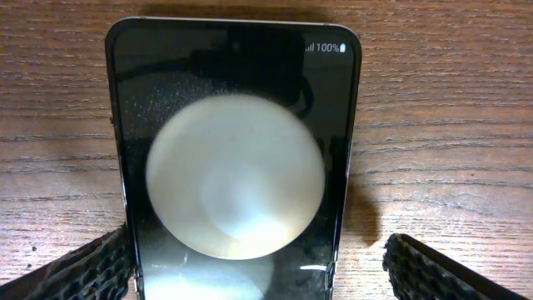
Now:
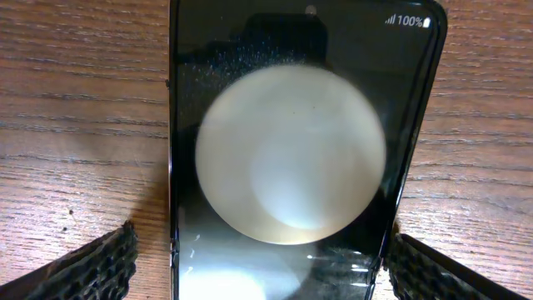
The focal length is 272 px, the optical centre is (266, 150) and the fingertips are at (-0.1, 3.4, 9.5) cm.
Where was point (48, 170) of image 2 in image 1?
[7, 210]
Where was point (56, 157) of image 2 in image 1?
[14, 197]
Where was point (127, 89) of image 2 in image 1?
[78, 127]
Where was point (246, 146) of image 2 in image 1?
[194, 172]
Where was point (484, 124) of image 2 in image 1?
[414, 131]
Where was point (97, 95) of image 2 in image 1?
[49, 135]
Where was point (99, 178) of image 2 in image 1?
[60, 213]
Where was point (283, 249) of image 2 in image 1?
[242, 264]
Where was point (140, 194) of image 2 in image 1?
[101, 224]
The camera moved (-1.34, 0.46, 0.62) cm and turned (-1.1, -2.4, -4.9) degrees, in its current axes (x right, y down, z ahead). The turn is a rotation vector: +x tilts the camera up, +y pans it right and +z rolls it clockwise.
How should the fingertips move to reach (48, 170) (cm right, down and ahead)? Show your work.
In image 1: (7, 210)
Lens distortion: small
Corrected for the turn = (7, 210) rotated by (1.1, 2.4, 4.9) degrees = (25, 181)
Shift in x = 25 − 48 = -23 px
Pixels from centre = 25 − 266 = -241 px
Depth = (focal length × move right − pixels from centre × move ahead) / shift = (272 × (-1.34) − (-241) × 0.62) / (-23) = (-364.48 − (-149.42)) / (-23) = -215.06 / (-23) = 9.4 cm
Right of the camera = (x − centre x) × depth / focal length = (48 − 266) × 9.4 / 272 = -7.5 cm
Down from the camera = (y − centre y) × depth / focal length = (170 − 150) × 9.4 / 272 = 0.7 cm
From the fingertips = (right, down, depth) − fingertips = (-7.5, 0.7, 9.4) − (-0.1, 3.4, 9.5) = (-7.4, -2.7, -0.1) cm
Between the fingers? no
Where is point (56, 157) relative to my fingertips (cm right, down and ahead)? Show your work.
In image 1: (14, 197)
Lens distortion: small
Corrected for the turn = (14, 197) rotated by (1.1, 2.4, 4.9) degrees = (32, 170)
Shift in x = 32 − 56 = -24 px
Pixels from centre = 32 − 266 = -234 px
Depth = (focal length × move right − pixels from centre × move ahead) / shift = (272 × (-1.34) − (-234) × 0.62) / (-24) = (-364.48 − (-145.08)) / (-24) = -219.4 / (-24) = 9.1 cm
Right of the camera ≈ -7.2 cm
Down from the camera ≈ 0.3 cm
From the fingertips = (right, down, depth) − fingertips = (-7.2, 0.3, 9.1) − (-0.1, 3.4, 9.5) = (-7.1, -3.1, -0.4) cm
Between the fingers? no
